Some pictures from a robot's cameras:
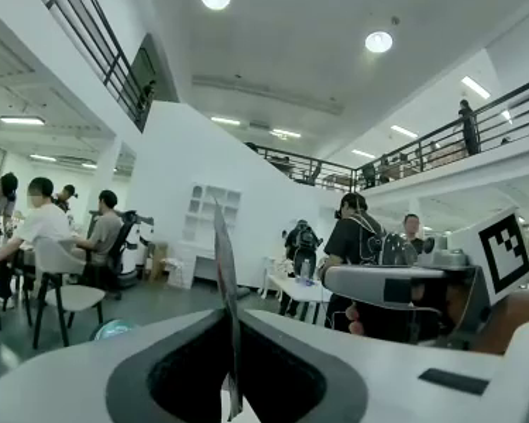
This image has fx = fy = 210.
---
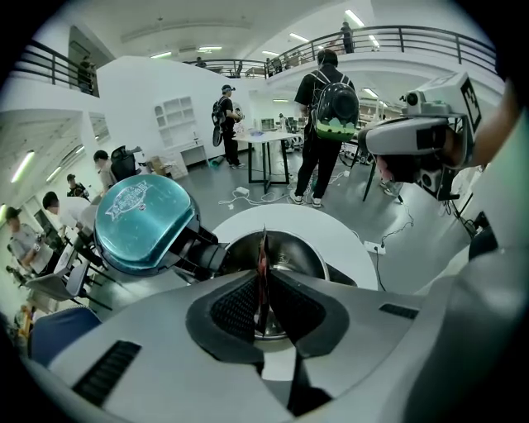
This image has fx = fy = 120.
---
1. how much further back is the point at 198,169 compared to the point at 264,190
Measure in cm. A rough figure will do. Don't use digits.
one hundred seventeen centimetres
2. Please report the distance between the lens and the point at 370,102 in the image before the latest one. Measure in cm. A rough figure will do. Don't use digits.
six hundred seventy-eight centimetres
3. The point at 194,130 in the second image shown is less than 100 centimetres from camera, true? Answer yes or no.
no
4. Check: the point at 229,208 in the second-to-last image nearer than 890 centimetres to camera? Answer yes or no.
yes
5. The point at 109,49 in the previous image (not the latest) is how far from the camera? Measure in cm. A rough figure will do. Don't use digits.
two hundred thirty-five centimetres
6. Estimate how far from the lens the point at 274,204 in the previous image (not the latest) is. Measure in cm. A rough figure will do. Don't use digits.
four hundred seventy-nine centimetres
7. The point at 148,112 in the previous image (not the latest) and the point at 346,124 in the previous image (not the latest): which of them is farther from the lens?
the point at 346,124 in the previous image (not the latest)
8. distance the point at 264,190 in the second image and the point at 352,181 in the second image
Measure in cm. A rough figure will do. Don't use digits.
one hundred sixty-seven centimetres
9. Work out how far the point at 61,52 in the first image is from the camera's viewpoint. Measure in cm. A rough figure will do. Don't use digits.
one hundred thirty-seven centimetres
